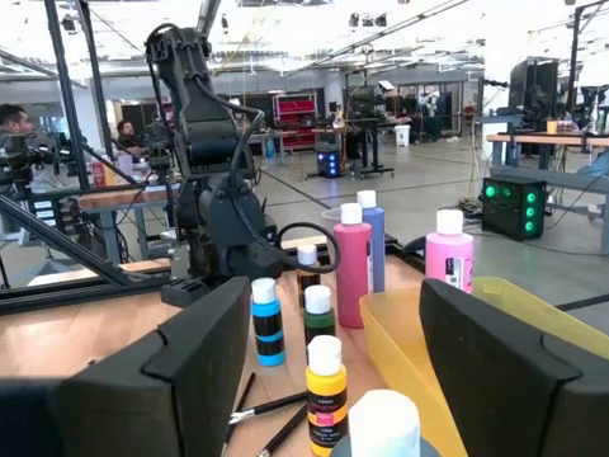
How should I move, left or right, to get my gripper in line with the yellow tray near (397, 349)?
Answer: right
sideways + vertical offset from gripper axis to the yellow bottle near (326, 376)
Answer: Move 0.4 in to the right and 6.7 in down.
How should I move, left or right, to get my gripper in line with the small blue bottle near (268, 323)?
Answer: left
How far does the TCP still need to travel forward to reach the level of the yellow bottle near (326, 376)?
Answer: Estimated 6.6 in.
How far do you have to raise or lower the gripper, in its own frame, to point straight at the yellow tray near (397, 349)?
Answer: The gripper's vertical error to the yellow tray near (397, 349), expressed in its own frame, is 7.2 in down.
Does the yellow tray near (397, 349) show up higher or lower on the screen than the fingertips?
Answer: The yellow tray near (397, 349) is lower in the camera image.
